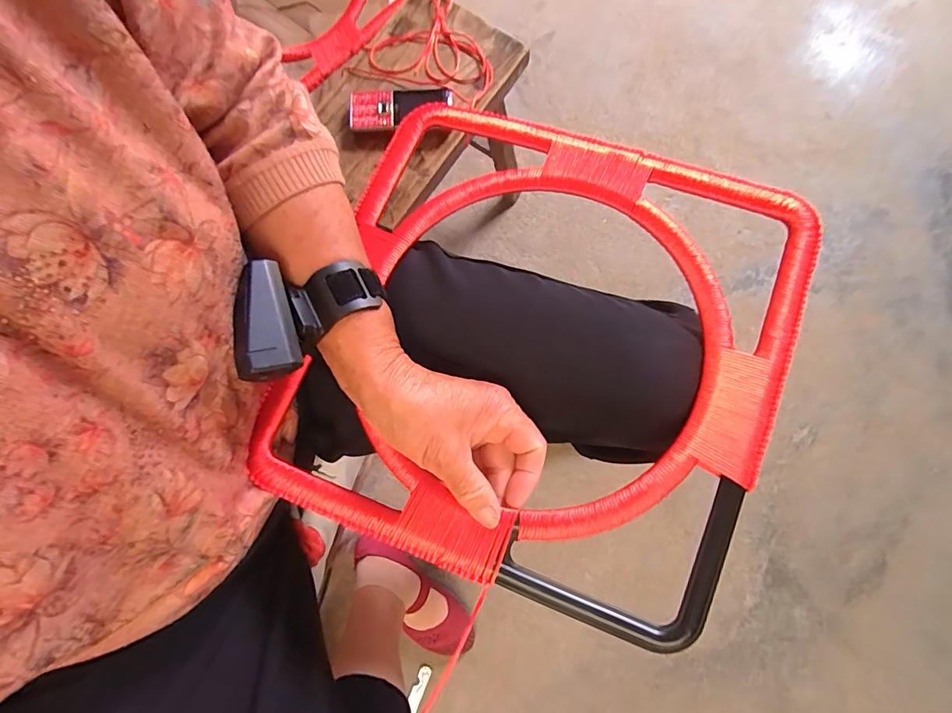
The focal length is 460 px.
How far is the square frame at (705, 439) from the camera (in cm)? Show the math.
Opposite edges: (266, 395), (725, 562)
True span across the line of sight ≈ 35.2 cm
Span in pixels = √((725 - 266)² + (562 - 395)²) = 488 px
Depth = focal length · true span / span in pixels = 460 · 35.2 / 488 = 33.2 cm
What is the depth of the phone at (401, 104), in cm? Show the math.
Opposite edges: (348, 110), (452, 105)
True span across the line of sight ≈ 13.4 cm
Span in pixels = √((452 - 348)² + (110 - 105)²) = 104 px
Depth = focal length · true span / span in pixels = 460 · 13.4 / 104 = 59.3 cm
